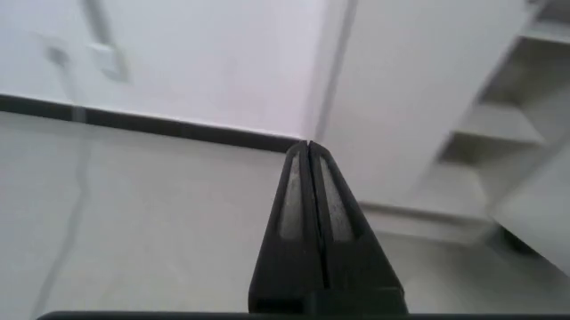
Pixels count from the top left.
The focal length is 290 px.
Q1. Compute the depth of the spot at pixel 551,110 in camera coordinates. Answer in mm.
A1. I'd say 567 mm.

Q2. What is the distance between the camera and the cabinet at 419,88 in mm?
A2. Maybe 457 mm.

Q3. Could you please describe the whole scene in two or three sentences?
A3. A dark gripper points out over a pale, smooth floor in what looks like an indoor room. Behind it is a white wall with a dark strip along its base, and to the right stands a white cabinet-like unit with open shelves. The background is blurry, and a pale cord seems to run down the wall and across the floor on the left.

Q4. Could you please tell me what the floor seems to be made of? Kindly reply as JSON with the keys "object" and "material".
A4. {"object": "floor", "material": "smooth, pale tile or a similar hard surface"}

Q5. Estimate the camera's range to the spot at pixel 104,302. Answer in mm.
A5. 632 mm.

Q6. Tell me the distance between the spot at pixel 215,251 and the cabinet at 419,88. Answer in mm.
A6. Around 572 mm, point to point.

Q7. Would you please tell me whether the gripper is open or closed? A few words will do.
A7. It appears closed.

